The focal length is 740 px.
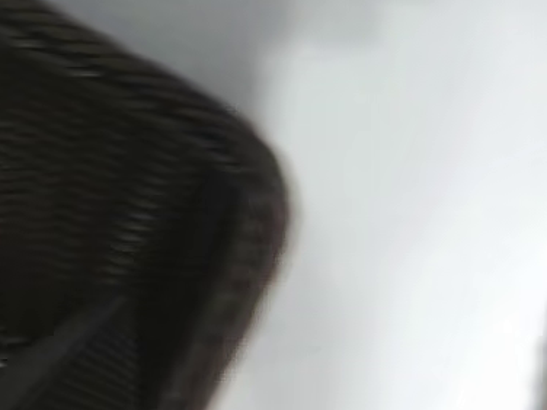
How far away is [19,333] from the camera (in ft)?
1.044

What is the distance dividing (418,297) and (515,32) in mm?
126

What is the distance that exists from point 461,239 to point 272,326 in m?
0.093

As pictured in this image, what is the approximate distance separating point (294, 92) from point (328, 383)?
0.429ft

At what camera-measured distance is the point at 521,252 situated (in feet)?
1.085

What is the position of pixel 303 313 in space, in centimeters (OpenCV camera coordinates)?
(1.3, 4.8, 33.5)

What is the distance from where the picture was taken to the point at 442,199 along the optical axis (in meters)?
0.328

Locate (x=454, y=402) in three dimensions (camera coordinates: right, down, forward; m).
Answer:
(0.082, 0.089, 0.339)

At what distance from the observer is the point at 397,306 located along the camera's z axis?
0.333m

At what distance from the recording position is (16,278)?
1.039 ft

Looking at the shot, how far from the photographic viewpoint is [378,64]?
0.321 meters

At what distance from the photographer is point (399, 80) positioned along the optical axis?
0.322 meters

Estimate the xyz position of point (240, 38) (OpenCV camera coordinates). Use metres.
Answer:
(-0.014, -0.072, 0.320)

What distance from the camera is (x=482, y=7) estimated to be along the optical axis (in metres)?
0.320

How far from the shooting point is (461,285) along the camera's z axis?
0.332 meters

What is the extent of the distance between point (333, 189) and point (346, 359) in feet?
0.253

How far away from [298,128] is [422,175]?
5.9 centimetres
